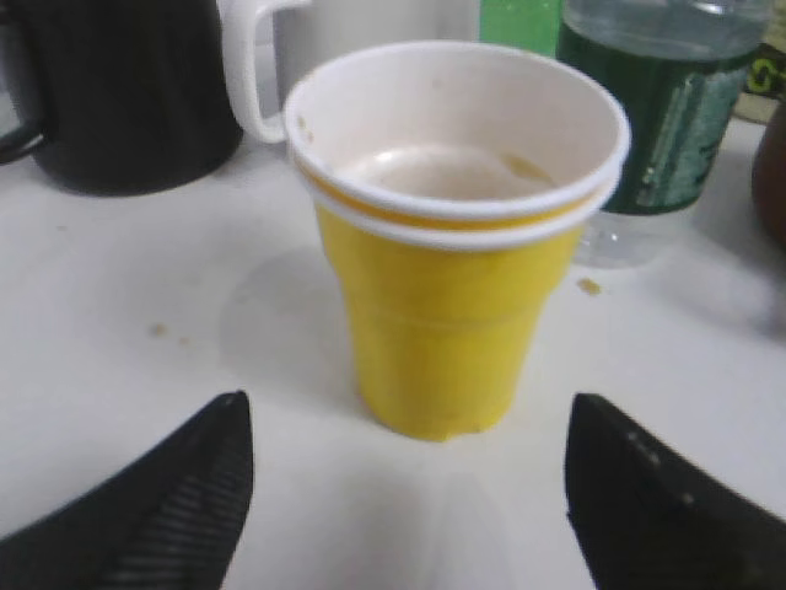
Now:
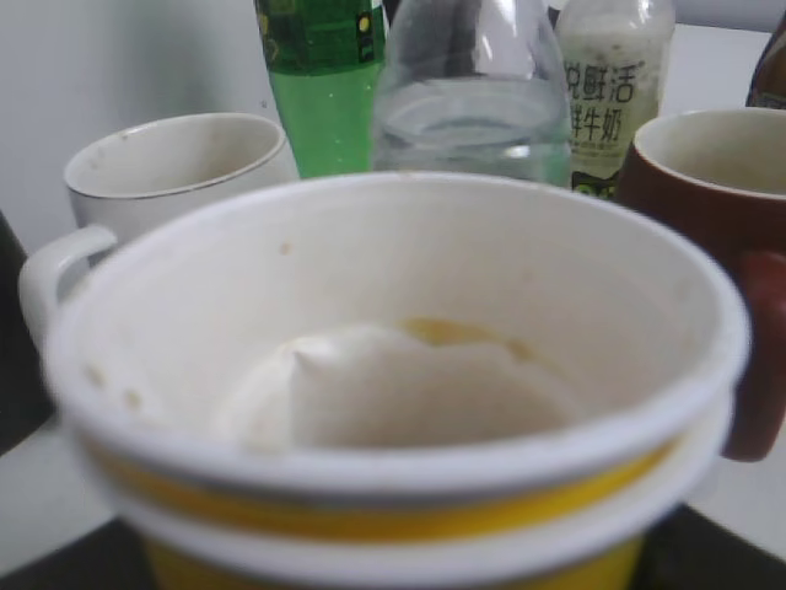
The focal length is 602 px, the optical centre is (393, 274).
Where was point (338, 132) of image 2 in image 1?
out of view
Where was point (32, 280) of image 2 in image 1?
[238, 17]
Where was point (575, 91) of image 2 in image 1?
out of view
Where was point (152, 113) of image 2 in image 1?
out of view
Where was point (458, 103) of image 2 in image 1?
out of view
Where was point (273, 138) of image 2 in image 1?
out of view
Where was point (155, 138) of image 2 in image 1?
out of view
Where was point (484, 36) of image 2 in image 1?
out of view
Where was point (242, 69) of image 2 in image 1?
out of view
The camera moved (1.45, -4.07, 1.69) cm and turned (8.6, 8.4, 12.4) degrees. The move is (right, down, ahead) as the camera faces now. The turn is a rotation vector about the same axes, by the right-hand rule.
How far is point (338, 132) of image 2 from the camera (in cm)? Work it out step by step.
Match in image 1: out of view, so can't triangulate
Estimated depth: about 29.8 cm
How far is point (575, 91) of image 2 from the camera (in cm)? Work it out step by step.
Match in image 1: out of view, so can't triangulate
Estimated depth: about 28.3 cm
